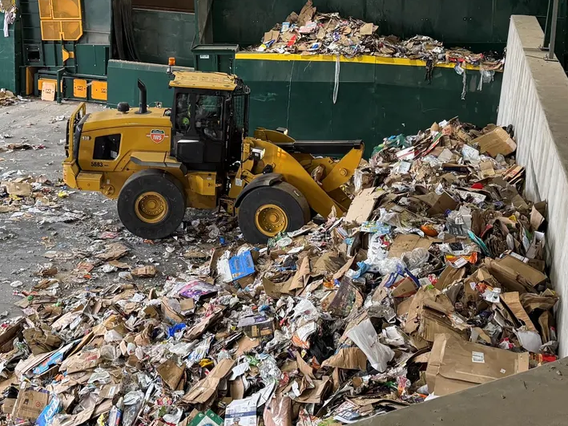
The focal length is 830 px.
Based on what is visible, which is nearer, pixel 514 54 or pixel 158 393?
pixel 158 393

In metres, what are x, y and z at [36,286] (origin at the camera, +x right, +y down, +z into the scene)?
(-2.32, 0.69, 7.71)

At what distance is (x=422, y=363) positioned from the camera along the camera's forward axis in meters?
4.26

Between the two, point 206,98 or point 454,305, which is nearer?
point 454,305

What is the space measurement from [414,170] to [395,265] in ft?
7.00

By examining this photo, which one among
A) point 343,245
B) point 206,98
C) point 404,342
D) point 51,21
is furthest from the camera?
point 51,21

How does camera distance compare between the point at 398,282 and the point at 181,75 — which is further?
the point at 181,75

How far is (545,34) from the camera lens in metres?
9.80

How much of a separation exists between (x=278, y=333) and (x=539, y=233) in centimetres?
174

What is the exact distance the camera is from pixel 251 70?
11641 millimetres

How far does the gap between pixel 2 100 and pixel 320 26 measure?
5.89 metres

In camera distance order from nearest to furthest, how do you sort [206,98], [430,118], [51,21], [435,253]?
1. [435,253]
2. [206,98]
3. [430,118]
4. [51,21]

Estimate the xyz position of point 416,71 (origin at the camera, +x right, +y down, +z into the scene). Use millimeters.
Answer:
(1784, -1917, 11158)

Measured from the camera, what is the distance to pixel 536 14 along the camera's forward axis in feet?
38.5

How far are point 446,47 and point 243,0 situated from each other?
10.4ft

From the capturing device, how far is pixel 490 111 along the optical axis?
11235 mm

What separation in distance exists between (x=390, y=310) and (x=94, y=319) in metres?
3.01

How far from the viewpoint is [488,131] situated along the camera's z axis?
8.19 metres

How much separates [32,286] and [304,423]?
4.27 metres

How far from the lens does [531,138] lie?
6.51 m

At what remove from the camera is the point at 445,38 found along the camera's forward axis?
39.7 ft

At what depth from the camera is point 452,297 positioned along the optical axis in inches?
183

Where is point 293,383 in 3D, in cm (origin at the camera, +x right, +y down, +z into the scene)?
(4, 91, 462)
